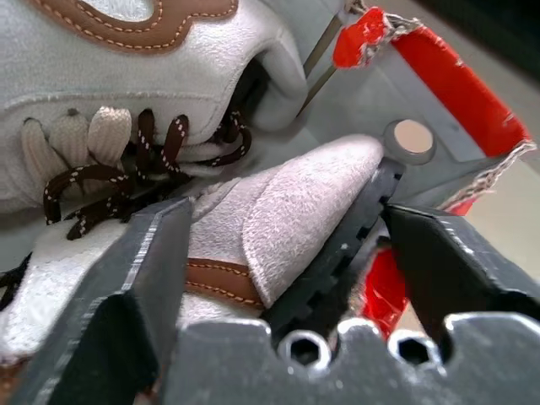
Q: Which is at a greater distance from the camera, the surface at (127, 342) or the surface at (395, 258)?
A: the surface at (395, 258)
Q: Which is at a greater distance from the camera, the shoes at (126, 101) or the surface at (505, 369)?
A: the shoes at (126, 101)
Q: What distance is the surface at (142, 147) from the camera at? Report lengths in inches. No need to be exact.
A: 4 inches
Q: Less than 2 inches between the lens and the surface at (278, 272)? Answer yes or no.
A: no
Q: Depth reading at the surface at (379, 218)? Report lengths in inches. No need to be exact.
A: 4 inches
